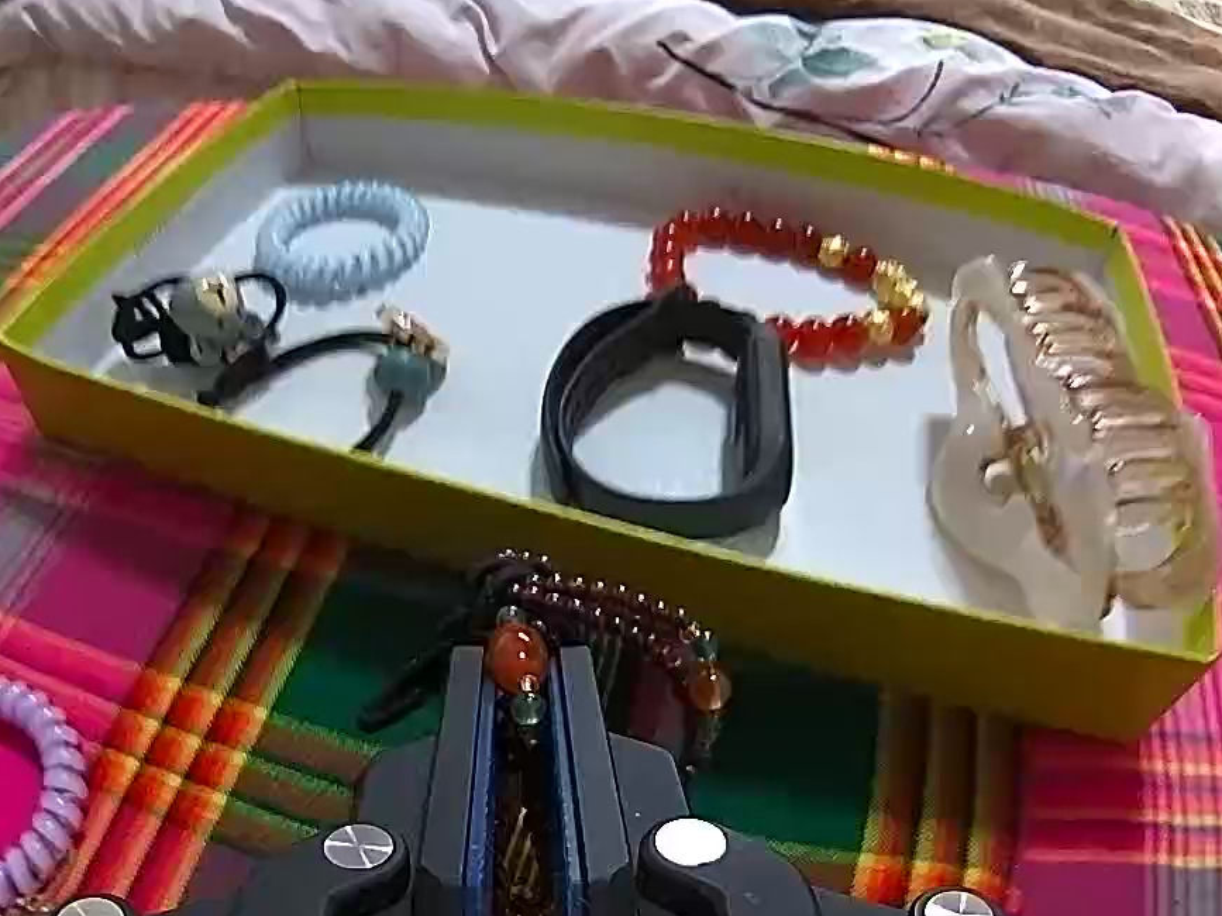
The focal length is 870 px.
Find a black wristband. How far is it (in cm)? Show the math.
Position in the image: (615, 341)
Edges: (541, 412), (790, 412)
Apparent size = 790 - 541 = 249 px
Real size: about 5.3 cm
Depth = focal length * real size / apparent size = 870 * 5.3 / 249 = 18.5 cm
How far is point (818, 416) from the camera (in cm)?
20.0
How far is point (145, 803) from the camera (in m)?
0.145
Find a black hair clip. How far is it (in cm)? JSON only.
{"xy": [200, 322], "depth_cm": 20.2}
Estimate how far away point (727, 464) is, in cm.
19.0
